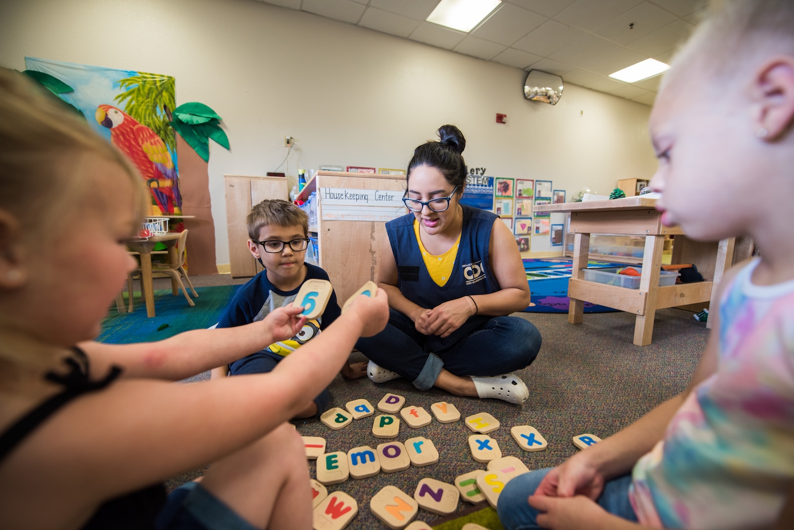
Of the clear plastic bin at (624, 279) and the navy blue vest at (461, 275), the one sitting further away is the clear plastic bin.
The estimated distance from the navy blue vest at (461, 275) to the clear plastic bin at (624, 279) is 0.95 metres.
